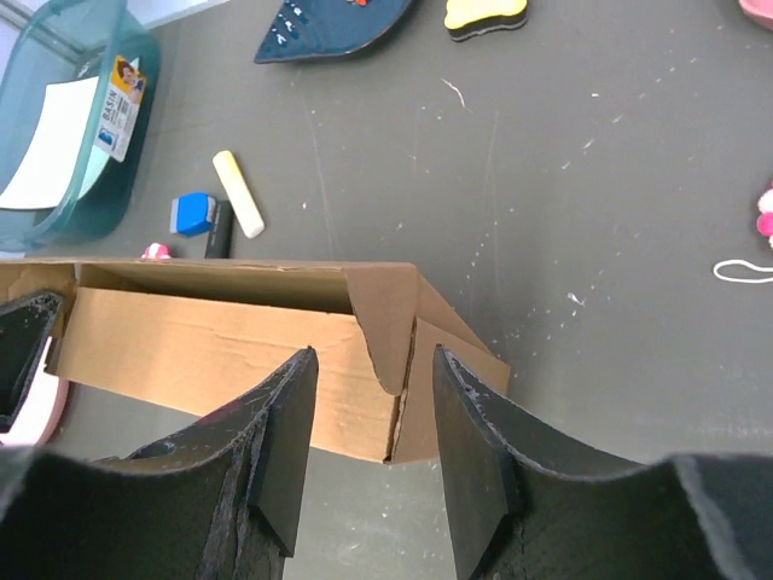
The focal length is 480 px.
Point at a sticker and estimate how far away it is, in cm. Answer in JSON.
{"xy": [127, 85], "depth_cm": 59.3}
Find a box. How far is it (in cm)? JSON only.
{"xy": [181, 335], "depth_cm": 25.6}
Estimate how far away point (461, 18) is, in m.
0.421
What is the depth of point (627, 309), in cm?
32.5
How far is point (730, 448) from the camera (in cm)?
28.3
